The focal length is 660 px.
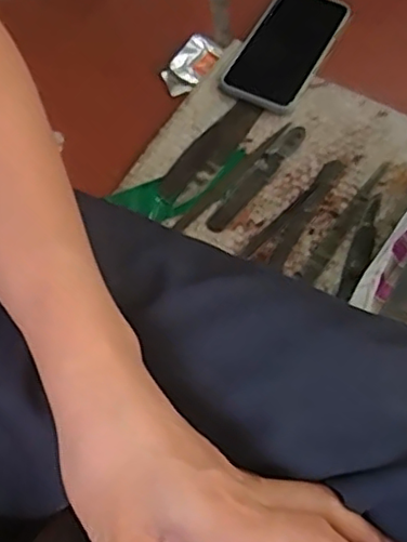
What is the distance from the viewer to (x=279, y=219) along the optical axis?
59.2 cm

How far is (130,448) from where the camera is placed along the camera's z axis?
0.26 metres

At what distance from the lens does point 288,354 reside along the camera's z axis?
0.29m

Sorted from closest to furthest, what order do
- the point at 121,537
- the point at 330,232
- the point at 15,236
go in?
1. the point at 121,537
2. the point at 15,236
3. the point at 330,232

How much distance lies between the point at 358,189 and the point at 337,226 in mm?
42

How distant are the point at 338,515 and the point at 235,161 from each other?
1.303 feet

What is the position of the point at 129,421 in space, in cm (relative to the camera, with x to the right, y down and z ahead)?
(-2.9, 5.9, 25.9)

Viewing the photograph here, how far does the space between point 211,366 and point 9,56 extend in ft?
0.59

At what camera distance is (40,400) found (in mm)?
295

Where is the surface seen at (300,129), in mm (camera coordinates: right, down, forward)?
(92, -134, 631)

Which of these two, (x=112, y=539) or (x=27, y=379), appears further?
(x=27, y=379)

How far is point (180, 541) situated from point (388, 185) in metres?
0.43

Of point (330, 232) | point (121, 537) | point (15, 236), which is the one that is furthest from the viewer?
point (330, 232)

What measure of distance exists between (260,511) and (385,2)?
24.41 inches

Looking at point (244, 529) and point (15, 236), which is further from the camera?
point (15, 236)

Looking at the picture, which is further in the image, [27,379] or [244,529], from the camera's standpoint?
[27,379]

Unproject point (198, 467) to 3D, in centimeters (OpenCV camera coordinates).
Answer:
(-0.2, 7.8, 25.9)

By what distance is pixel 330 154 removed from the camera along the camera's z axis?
0.62 metres

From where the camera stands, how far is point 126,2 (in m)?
0.74

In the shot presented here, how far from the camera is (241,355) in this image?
0.958ft

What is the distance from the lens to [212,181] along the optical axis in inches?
24.12

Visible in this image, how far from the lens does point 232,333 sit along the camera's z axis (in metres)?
0.30

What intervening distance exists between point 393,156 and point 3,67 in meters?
0.40
